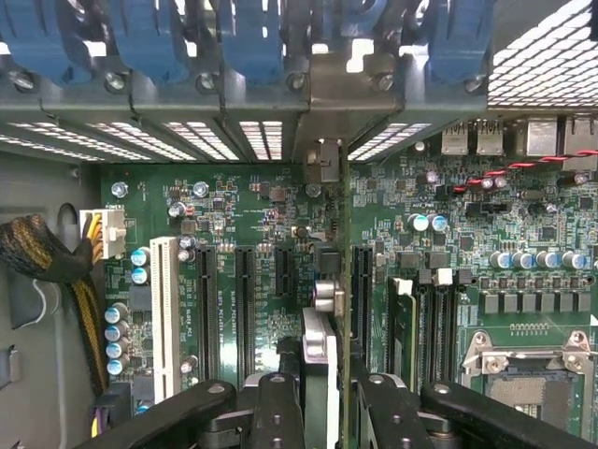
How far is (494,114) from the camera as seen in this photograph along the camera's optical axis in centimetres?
16.7

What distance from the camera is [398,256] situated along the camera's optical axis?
19.8cm

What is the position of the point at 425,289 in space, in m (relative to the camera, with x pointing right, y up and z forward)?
(0.065, -0.031, 0.187)

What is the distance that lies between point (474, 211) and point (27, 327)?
0.21m

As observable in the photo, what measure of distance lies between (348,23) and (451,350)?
0.18 meters

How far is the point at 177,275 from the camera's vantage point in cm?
19.1

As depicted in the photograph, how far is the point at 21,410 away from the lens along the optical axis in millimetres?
144

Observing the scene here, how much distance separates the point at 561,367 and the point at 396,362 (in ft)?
0.32

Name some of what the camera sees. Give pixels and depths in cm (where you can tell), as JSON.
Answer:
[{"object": "gpu", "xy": [342, 281]}, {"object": "processor socket", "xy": [527, 374], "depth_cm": 20.3}, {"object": "motherboard", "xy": [270, 205], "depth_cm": 19.4}]

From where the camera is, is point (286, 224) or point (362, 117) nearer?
point (362, 117)

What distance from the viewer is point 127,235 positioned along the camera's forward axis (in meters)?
0.19

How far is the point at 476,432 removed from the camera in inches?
3.46

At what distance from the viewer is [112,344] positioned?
188 mm

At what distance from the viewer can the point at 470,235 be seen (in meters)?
0.20

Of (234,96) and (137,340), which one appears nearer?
(234,96)

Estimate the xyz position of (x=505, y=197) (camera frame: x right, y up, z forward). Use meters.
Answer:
(0.113, 0.017, 0.198)

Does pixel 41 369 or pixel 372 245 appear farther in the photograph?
pixel 372 245

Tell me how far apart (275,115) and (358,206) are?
112 mm
